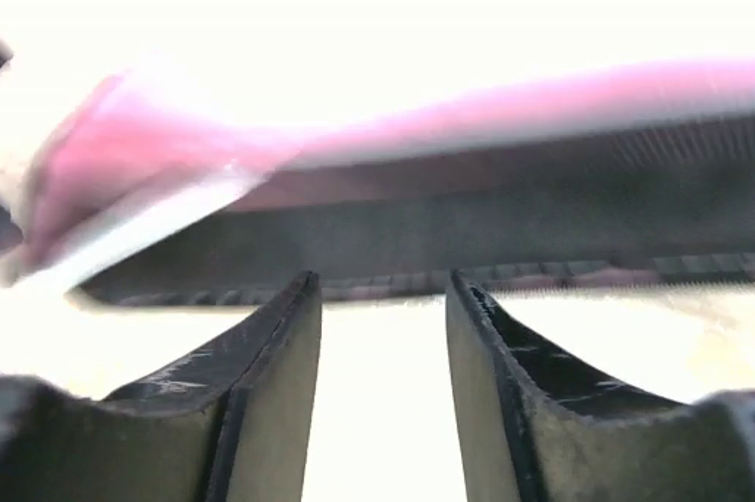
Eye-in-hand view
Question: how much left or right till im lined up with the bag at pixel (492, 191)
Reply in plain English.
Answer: 4.3 cm right, roughly.

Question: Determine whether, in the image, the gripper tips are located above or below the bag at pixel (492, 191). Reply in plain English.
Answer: The gripper tips appear below the bag at pixel (492, 191) in the image.

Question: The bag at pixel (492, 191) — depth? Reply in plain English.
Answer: 23.0 cm or so.

